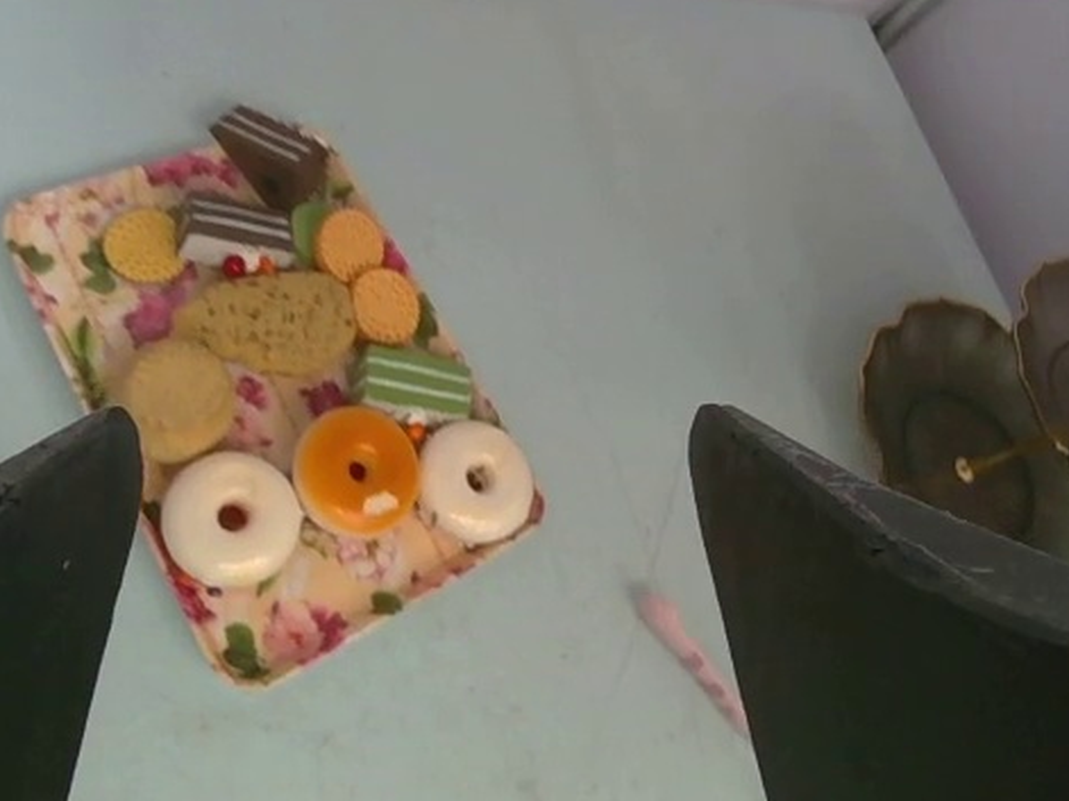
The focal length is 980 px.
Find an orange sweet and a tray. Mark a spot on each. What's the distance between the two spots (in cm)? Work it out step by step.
Orange sweet: at (355, 459), depth ≈ 52.2 cm
Tray: at (268, 627), depth ≈ 49.6 cm
Gap across the image ≈ 9.2 cm
Depth gap = 52.2 − 49.6 = 2.6 cm
Straight-line distance = √(gap across the image² + depth gap²) = √(9.2² + 2.6²) = 9.6 cm
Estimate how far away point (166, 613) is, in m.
0.485
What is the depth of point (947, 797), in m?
0.076
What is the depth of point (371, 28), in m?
0.716
